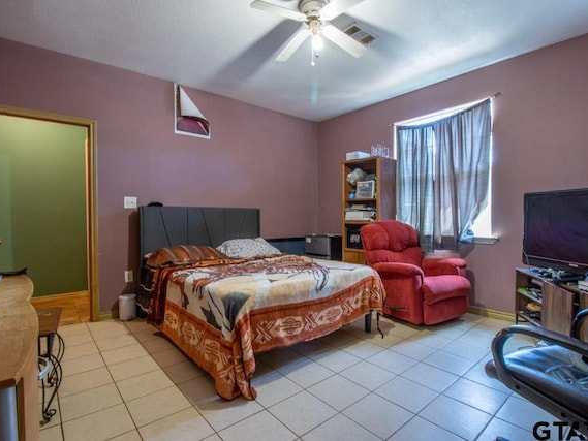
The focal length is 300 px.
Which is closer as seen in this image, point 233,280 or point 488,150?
point 233,280

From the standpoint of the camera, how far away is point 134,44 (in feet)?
9.44

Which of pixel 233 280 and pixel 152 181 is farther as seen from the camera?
pixel 152 181

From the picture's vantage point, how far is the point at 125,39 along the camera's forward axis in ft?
9.17

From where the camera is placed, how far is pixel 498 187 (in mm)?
3128

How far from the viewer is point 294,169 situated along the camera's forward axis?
491 cm

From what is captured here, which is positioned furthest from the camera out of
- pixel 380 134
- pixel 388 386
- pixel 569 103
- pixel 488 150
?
pixel 380 134

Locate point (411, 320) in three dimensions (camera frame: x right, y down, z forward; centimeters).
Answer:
(113, 96, 287)

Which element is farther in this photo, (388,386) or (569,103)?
(569,103)

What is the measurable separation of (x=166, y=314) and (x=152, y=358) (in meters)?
0.36

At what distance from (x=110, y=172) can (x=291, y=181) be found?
2.49m

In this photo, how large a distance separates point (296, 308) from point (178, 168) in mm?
2467

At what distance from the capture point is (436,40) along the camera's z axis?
273 centimetres

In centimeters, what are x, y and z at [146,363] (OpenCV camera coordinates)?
(-112, 108, 234)

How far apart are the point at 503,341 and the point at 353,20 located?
252 centimetres

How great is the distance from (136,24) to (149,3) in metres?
0.33

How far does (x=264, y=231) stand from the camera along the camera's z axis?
14.9 feet

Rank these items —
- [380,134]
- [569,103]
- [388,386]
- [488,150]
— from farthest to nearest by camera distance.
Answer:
[380,134], [488,150], [569,103], [388,386]

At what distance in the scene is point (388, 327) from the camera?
2.97m

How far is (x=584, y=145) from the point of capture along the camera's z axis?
102 inches

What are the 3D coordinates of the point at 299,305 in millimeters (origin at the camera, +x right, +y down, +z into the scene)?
(39, 604, 2166)

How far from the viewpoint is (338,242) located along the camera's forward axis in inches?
173

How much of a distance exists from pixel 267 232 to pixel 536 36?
370cm
